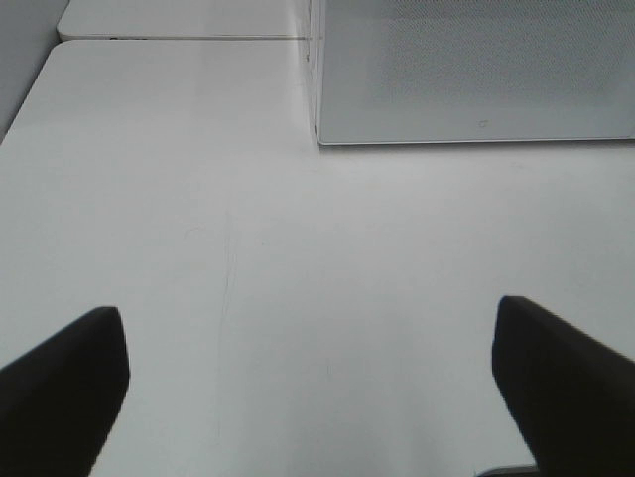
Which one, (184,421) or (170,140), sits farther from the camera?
(170,140)

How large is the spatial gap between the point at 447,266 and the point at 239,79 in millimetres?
352

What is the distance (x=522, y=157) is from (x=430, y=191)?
0.393 feet

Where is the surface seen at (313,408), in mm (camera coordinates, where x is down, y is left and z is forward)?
(139, 2, 356)

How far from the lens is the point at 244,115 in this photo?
572 millimetres

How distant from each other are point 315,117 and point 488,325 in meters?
0.26

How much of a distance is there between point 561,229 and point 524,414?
1.346ft

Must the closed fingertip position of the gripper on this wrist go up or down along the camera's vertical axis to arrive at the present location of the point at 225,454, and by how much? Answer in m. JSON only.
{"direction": "down", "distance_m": 0.130}

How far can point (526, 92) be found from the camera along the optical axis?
19.32 inches

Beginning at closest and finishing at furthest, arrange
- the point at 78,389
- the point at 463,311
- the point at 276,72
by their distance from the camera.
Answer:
the point at 78,389 < the point at 463,311 < the point at 276,72

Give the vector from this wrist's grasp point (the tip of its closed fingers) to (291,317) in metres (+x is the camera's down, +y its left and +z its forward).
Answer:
(0.051, 0.020, 0.283)

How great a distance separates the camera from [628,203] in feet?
1.62

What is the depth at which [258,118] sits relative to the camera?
1.864ft

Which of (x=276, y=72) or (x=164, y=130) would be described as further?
(x=276, y=72)

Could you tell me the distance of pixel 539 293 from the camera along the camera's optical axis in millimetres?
424

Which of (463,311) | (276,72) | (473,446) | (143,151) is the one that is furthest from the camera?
(276,72)

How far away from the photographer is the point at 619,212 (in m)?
0.49

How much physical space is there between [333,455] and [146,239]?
24.8 centimetres

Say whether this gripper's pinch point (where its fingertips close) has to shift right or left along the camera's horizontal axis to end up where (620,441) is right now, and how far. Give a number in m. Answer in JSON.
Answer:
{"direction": "right", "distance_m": 0.048}

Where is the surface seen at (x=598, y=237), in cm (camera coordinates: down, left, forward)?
(1.9, -26.7, 46.7)

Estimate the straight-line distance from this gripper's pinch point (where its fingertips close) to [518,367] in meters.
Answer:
0.05

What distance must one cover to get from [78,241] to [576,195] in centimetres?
48.4

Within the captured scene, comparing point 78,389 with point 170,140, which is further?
point 170,140

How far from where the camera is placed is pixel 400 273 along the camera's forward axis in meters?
0.43

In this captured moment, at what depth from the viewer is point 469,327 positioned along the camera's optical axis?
40.2 centimetres

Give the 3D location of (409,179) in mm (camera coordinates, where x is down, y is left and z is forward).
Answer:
(-39, -98, 510)

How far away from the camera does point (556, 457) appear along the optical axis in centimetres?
9.7
